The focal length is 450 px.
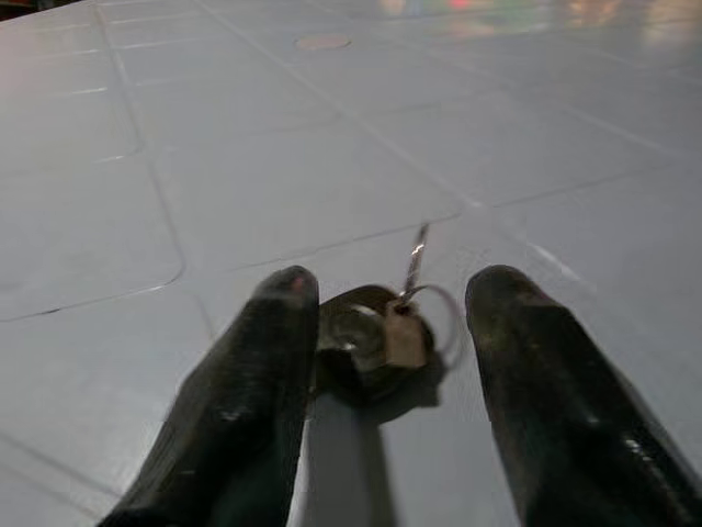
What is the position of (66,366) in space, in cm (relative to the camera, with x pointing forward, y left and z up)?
(12.5, 7.9, -3.1)

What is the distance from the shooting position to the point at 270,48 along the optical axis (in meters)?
0.370

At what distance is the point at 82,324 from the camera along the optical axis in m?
0.137

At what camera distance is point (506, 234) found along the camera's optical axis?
0.545 feet

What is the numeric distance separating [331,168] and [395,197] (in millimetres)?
38

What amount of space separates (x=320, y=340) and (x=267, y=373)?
0.164ft

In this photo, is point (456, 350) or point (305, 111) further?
point (305, 111)

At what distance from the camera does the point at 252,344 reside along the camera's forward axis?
69mm

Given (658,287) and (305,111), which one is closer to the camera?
(658,287)

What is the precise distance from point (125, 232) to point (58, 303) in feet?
0.127

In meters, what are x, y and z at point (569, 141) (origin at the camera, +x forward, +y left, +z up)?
(0.227, -0.114, 0.060)

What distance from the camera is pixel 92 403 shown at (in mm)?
115

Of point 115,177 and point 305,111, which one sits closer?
point 115,177

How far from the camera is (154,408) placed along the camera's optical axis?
11.3cm

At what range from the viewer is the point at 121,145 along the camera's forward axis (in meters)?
0.234

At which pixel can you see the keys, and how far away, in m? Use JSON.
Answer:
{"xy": [378, 342], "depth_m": 0.112}

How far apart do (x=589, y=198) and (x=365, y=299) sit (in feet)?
0.396

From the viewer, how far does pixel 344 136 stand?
0.233 metres
